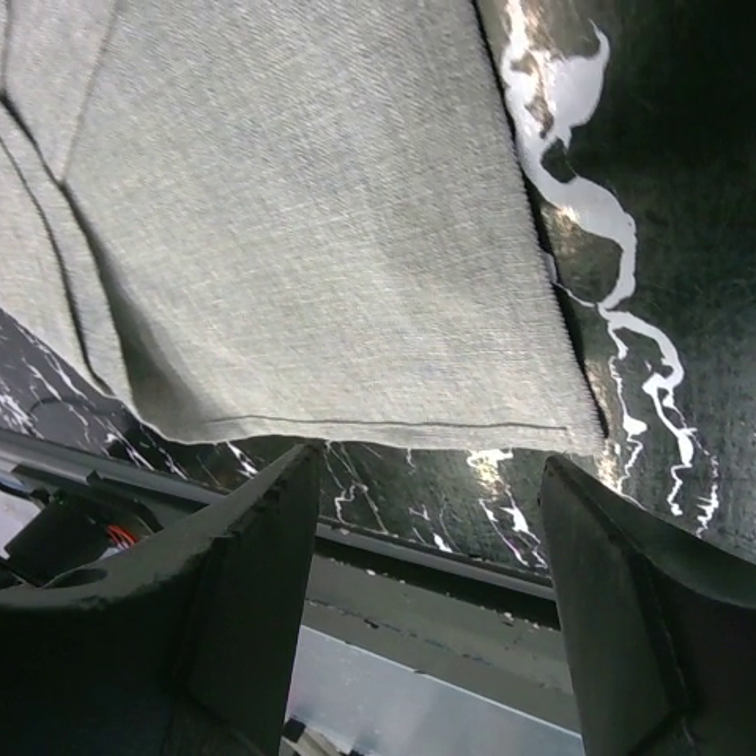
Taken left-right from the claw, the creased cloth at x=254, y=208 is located 53 millimetres left.
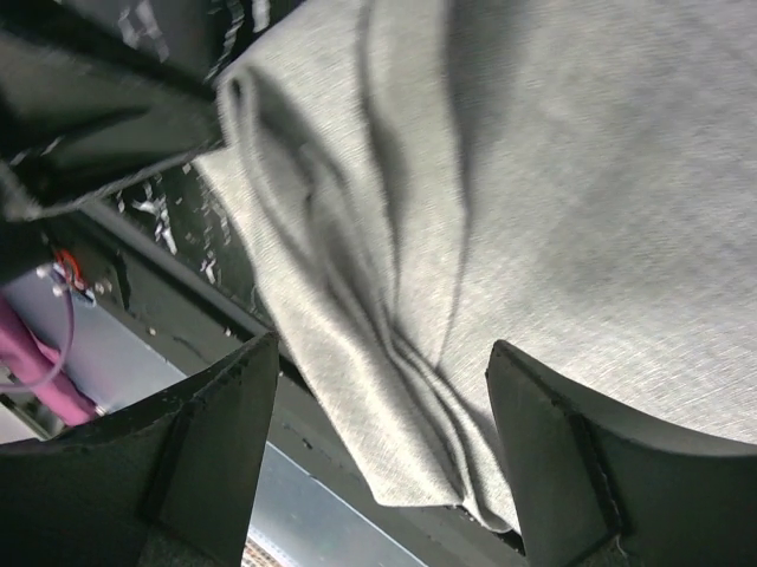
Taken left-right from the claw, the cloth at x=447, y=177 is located 25 millimetres right.
